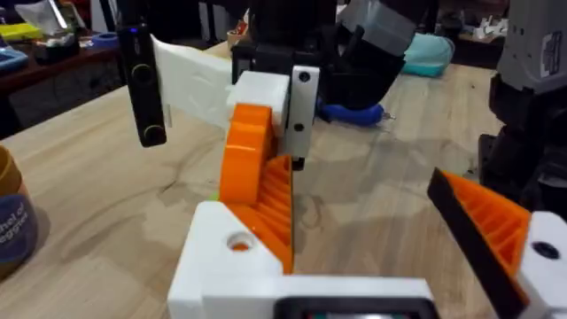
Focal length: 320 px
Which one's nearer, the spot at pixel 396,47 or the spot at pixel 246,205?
the spot at pixel 246,205
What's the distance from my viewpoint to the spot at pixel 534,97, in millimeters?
roughly 325 millimeters
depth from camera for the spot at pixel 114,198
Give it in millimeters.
roughly 406 millimeters
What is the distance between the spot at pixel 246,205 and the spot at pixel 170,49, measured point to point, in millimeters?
roughly 160 millimeters
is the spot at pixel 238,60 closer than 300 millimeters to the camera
yes
